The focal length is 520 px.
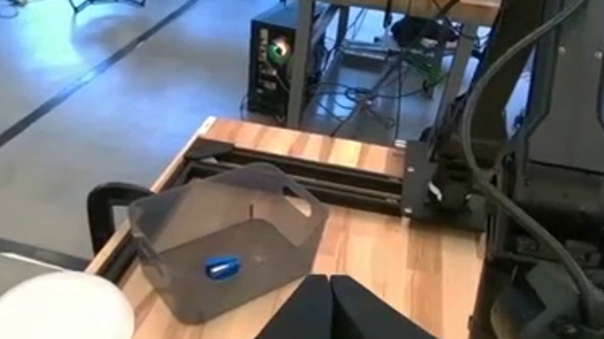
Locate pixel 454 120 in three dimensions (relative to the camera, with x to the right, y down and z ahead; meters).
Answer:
(0.182, -0.058, 0.638)

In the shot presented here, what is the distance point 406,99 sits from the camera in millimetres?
2916

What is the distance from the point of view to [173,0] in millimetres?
4280

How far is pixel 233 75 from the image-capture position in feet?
10.35

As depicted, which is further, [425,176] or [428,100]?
[428,100]

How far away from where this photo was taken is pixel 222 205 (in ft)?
2.15

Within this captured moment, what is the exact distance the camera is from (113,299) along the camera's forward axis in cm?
33.8

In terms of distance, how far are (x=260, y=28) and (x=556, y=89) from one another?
7.517 feet

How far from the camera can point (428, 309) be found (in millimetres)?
582

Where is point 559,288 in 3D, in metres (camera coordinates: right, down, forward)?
(0.138, 0.064, 0.281)

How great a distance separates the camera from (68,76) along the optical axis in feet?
9.66

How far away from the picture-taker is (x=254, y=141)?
861 millimetres

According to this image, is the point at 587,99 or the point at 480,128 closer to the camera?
the point at 587,99

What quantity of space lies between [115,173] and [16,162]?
43.6 cm

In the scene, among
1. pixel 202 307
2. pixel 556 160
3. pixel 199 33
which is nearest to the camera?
pixel 556 160

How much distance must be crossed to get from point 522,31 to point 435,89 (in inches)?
103.08

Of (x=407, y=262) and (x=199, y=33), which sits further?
(x=199, y=33)

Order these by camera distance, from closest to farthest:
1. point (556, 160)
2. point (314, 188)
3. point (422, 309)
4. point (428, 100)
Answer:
point (556, 160) < point (422, 309) < point (314, 188) < point (428, 100)

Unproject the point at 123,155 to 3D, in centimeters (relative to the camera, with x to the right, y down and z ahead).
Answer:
(-79.8, -5.9, 231.5)

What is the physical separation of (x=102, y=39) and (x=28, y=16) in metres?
0.71

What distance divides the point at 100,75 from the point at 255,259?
2.70 metres

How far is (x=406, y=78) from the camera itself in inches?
123.18

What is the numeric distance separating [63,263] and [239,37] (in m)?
2.37
